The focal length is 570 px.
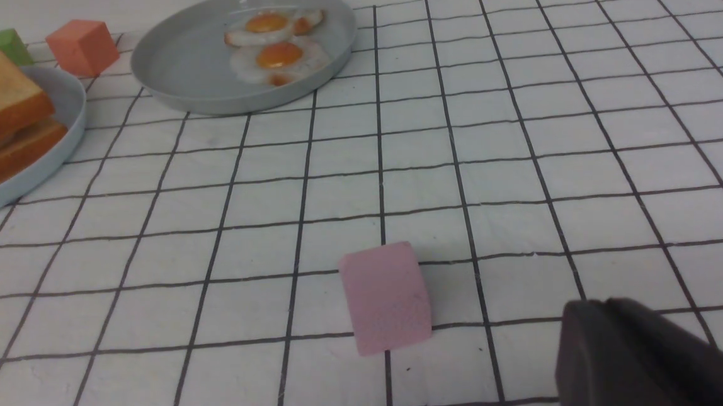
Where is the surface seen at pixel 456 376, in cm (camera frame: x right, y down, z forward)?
(4.2, 7.6, 25.0)

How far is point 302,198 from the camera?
0.351m

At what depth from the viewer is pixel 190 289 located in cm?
30.9

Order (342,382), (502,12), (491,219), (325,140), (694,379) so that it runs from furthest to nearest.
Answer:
(502,12)
(325,140)
(491,219)
(342,382)
(694,379)

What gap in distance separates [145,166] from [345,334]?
0.206 meters

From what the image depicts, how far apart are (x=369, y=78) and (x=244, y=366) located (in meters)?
0.253

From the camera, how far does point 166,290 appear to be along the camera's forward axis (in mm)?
310

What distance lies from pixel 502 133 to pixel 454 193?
65 mm

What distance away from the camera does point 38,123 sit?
412 millimetres

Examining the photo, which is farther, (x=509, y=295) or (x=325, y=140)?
(x=325, y=140)

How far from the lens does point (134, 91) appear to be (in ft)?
1.553

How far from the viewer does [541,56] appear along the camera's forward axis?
1.423 feet

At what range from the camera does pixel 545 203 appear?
0.320 meters

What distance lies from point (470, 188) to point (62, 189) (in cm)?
26.8

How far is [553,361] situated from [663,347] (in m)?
0.169

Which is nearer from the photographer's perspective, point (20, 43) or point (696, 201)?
point (696, 201)

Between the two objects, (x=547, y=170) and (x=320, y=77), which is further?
(x=320, y=77)

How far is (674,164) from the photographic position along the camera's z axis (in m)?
0.328

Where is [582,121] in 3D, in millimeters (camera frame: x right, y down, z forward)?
(144, -53, 370)

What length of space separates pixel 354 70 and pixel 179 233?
0.197 meters

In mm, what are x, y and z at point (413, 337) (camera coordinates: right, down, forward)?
(24, 62, 260)

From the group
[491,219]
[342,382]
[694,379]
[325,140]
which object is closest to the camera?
[694,379]

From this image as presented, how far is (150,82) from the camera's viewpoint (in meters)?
0.462
